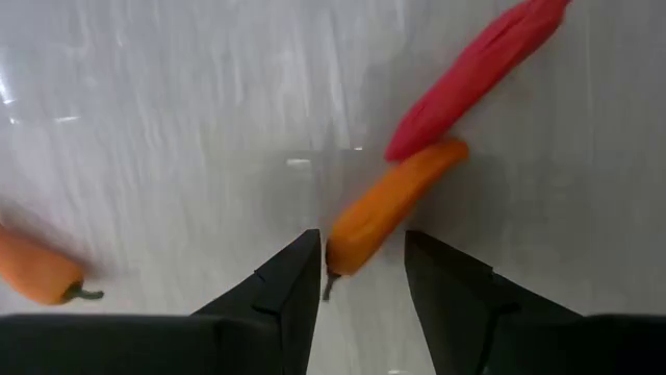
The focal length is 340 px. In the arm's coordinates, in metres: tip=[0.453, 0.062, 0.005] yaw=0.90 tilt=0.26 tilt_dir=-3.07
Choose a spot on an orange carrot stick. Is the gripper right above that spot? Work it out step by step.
Orange carrot stick: at (387, 204)
Spot straight below the gripper: (366, 249)
Offset right in the picture ≈ 0.006 m
Offset up in the picture ≈ 0.018 m
Picture right, in the arm's axes = (cos(yaw), sin(yaw)) = (cos(0.90), sin(0.90)) = (0.622, 0.783)
Picture up, in the arm's axes = (-sin(yaw), cos(yaw)) = (-0.783, 0.622)
Move = offset right · picture right + offset up · picture up = 0.006 · (0.622, 0.783) + 0.018 · (-0.783, 0.622) = (-0.010, 0.016) m
Target = tip + move = (0.453, 0.062) + (-0.010, 0.016) = (0.443, 0.078) m
Distance to move = √((-0.010)² + 0.016²) = 0.019 m
Lined up (within 0.02 m)? 0.019 < 0.02, so yes
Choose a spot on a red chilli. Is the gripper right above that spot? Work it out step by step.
Red chilli: at (474, 76)
Spot straight below the gripper: (366, 249)
Offset right in the picture ≈ 0.027 m
Offset up in the picture ≈ 0.051 m
Picture right, in the arm's axes = (cos(yaw), sin(yaw)) = (cos(0.90), sin(0.90)) = (0.622, 0.783)
Picture up, in the arm's axes = (-sin(yaw), cos(yaw)) = (-0.783, 0.622)
Move = offset right · picture right + offset up · picture up = 0.027 · (0.622, 0.783) + 0.051 · (-0.783, 0.622) = (-0.023, 0.053) m
Target = tip + move = (0.453, 0.062) + (-0.023, 0.053) = (0.430, 0.115) m
Distance to move = √((-0.023)² + 0.053²) = 0.058 m
Lined up (within 0.02 m)? 0.058 ≥ 0.02, so no
